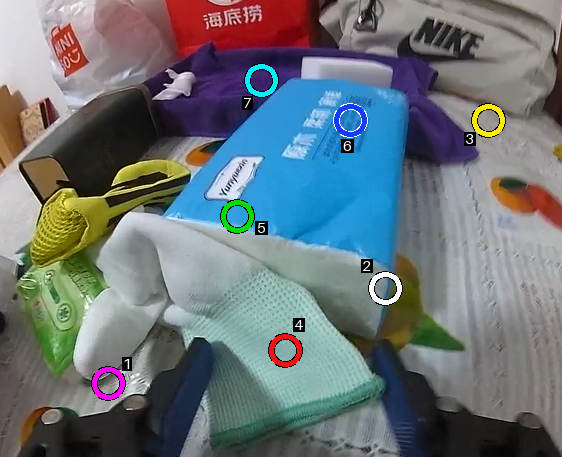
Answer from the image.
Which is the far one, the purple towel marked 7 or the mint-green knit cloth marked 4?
The purple towel
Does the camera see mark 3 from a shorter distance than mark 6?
Nope
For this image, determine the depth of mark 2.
~0.095 meters
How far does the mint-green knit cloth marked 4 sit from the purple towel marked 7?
~0.359 meters
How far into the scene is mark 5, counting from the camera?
~0.102 meters
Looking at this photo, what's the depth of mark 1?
~0.114 meters
